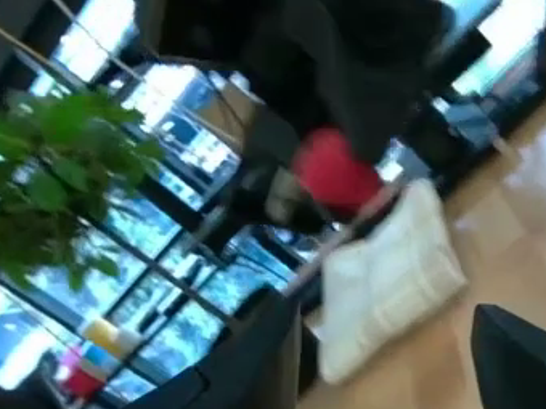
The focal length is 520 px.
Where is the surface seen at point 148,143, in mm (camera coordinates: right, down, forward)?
(-127, -63, 572)

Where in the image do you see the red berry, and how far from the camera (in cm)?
(339, 169), 16.7 cm

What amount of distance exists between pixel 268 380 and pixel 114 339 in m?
2.23

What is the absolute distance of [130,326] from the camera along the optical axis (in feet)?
7.27

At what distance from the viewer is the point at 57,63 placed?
3.01 metres

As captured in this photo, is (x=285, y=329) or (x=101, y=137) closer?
(x=285, y=329)

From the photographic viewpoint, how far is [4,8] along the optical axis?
2936mm

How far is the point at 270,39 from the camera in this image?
0.23m

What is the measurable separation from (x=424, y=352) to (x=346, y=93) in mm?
319

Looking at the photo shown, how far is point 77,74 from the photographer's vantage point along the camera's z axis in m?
3.02

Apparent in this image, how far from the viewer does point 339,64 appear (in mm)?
179

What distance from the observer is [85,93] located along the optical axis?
1.804ft

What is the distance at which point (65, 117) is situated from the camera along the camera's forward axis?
1.657ft

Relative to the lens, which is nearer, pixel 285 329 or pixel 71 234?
pixel 285 329

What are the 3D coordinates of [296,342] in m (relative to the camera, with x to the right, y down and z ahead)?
(0.004, 0.024, 0.090)

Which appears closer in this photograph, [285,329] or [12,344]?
[285,329]

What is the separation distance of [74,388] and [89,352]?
0.21 metres

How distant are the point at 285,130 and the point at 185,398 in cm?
17.2
